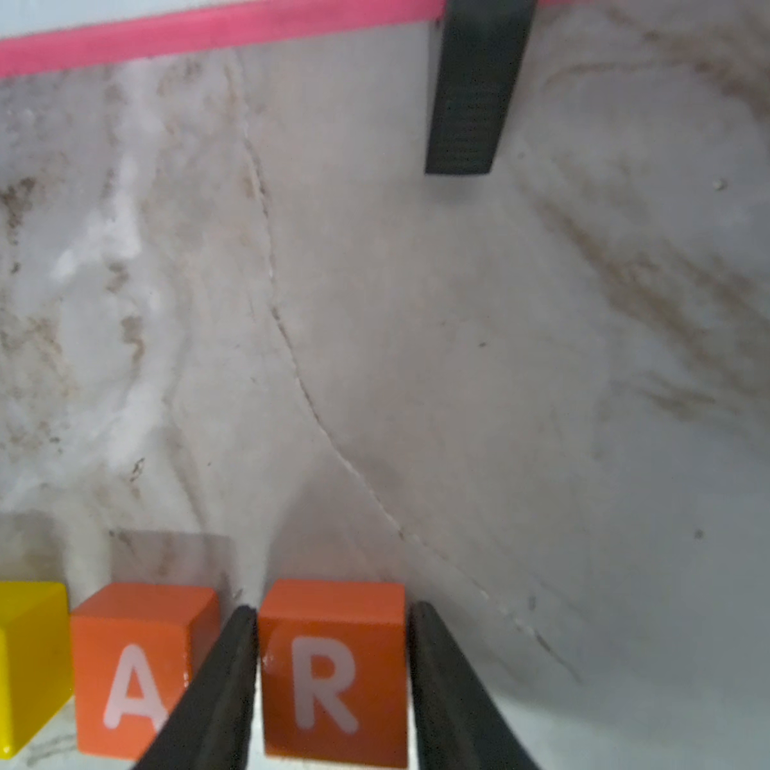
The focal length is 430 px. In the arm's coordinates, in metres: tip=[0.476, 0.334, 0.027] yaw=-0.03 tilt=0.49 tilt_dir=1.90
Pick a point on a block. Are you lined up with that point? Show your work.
Block: at (332, 629)
Where the gripper would land: (337, 629)
Offset right in the picture ≈ 0.002 m
Offset up in the picture ≈ 0.007 m
Picture right, in the arm's axes = (cos(yaw), sin(yaw)) = (cos(-0.03), sin(-0.03)) = (1.000, -0.030)
Picture up, in the arm's axes = (-sin(yaw), cos(yaw)) = (0.030, 1.000)
Move = offset right × picture right + offset up × picture up = 0.002 × (1.000, -0.030) + 0.007 × (0.030, 1.000) = (0.002, 0.007) m
New position = tip + move = (0.476, 0.334) + (0.002, 0.007) = (0.478, 0.341) m
Distance to move = √(0.002² + 0.007²) = 0.007 m
Lined up (within 0.02 m)? 0.007 < 0.02, so yes
